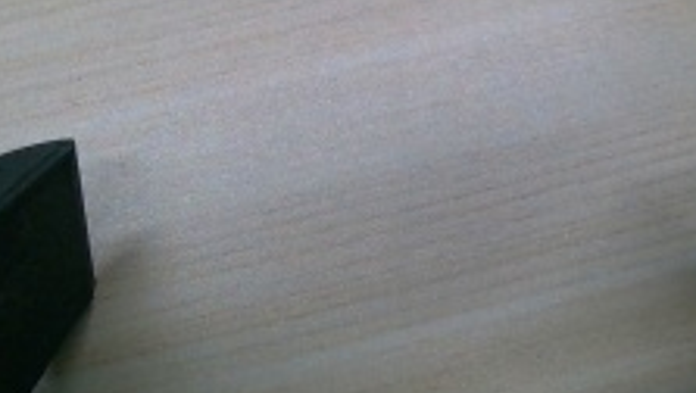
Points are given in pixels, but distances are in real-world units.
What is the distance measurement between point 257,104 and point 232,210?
17 millimetres

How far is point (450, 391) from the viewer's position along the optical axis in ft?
0.306

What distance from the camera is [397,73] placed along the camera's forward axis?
106 mm

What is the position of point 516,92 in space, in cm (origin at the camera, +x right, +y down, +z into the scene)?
(2.7, -1.7, 10.6)

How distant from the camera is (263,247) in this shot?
0.099 metres

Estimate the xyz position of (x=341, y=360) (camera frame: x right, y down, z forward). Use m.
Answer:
(-0.001, 0.022, 0.094)

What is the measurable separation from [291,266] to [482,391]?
31 millimetres

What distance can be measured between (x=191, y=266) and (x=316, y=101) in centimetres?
3.1

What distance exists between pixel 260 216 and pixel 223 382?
2.3 cm

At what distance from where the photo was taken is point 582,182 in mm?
102

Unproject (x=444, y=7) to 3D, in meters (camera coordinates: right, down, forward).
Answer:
(0.016, -0.031, 0.110)

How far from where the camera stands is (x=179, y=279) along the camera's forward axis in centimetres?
9.7

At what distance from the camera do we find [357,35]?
108mm

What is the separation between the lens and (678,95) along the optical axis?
0.105m

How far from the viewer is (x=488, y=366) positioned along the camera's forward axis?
0.094 m

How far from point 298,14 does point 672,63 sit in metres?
0.061

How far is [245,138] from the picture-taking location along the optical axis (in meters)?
0.103
